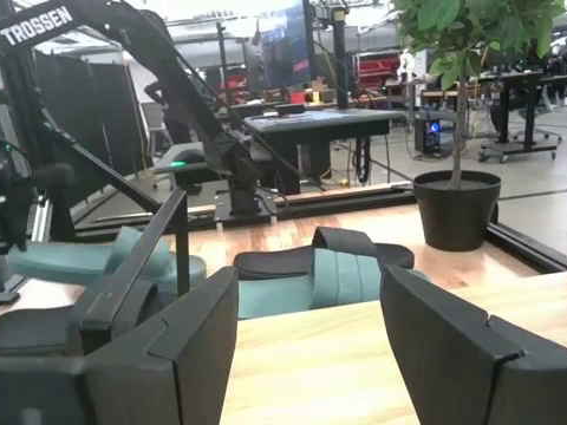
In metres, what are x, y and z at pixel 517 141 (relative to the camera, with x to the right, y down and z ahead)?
(2.725, -0.831, 4.508)

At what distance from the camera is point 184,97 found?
63.9cm

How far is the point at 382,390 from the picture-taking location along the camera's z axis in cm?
26.8

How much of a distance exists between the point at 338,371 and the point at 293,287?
171mm

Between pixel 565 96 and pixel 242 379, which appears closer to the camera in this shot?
pixel 242 379

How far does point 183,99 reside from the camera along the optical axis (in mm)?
640

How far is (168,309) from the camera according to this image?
0.076 meters

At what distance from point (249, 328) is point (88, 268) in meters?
0.275

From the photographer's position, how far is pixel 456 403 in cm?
7.0

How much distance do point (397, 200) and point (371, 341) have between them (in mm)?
524

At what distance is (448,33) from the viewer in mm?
499

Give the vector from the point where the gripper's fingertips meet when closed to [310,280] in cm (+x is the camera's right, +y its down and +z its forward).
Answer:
(2.4, 6.3, 35.4)

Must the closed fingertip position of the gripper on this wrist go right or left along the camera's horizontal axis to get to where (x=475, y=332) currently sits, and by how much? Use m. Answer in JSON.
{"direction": "right", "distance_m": 0.026}

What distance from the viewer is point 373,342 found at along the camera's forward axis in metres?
0.316

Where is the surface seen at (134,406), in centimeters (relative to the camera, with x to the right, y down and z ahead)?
(-1.8, 2.3, 4.5)

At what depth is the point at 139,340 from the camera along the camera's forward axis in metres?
0.063

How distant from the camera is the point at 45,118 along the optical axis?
666mm

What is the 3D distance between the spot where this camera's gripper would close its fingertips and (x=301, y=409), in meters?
0.188

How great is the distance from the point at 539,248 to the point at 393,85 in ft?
13.778

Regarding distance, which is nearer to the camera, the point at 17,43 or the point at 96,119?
the point at 17,43

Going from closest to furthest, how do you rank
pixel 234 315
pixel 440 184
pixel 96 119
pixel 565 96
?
1. pixel 234 315
2. pixel 440 184
3. pixel 96 119
4. pixel 565 96

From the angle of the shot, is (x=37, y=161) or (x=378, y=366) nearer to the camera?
(x=378, y=366)

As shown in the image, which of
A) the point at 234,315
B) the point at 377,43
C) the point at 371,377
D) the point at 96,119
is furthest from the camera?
the point at 377,43

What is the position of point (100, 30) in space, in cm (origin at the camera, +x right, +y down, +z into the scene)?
(-26.7, -26.6, 55.0)

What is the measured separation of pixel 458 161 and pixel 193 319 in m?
0.585

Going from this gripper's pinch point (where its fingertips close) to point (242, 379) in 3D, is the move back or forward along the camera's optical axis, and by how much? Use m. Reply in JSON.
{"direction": "forward", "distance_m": 0.181}

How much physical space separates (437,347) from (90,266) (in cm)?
51.4
